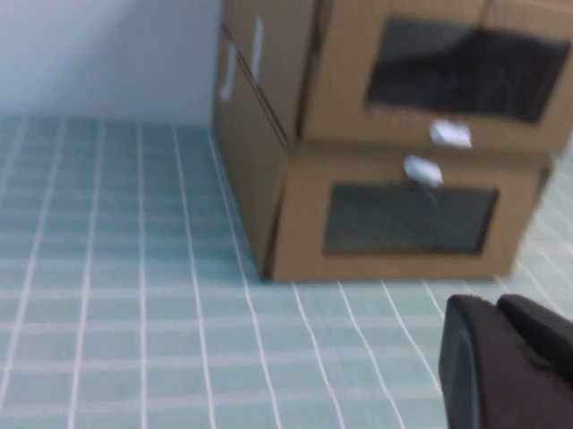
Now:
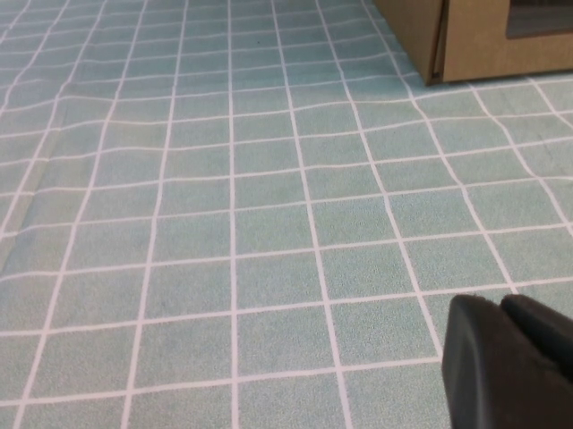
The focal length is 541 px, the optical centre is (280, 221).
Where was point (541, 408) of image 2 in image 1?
on the gripper
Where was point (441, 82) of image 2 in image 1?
[272, 280]
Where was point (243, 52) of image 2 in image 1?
[106, 219]
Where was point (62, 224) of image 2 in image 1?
out of view
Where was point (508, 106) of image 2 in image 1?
[319, 311]
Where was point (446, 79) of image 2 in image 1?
[275, 279]
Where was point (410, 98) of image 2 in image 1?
[245, 292]
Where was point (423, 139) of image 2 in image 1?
[250, 339]
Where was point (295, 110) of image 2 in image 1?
[146, 294]
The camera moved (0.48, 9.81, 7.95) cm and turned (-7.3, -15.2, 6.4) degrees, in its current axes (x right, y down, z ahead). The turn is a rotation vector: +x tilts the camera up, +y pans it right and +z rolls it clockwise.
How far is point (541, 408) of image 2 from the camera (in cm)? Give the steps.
In image 1: it moves with the camera, so can't triangulate
Depth by eye ≈ 7.3 cm
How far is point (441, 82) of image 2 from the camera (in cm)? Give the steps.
In image 1: (272, 280)
Lens distortion: small
Corrected for the turn = (272, 280) rotated by (7.3, 15.2, -6.4) degrees = (421, 204)
Disparity in y = 204 - 82 = 122 px
Pixels from centre = 204 - 221 = -17 px
Depth = (focal length * move down - pixels from centre * move ahead) / disparity = (541 * 9.81 - (-17) * 7.95) / 122 = (5307.21 - (-135.15)) / 122 = 5442.36 / 122 = 44.6 cm
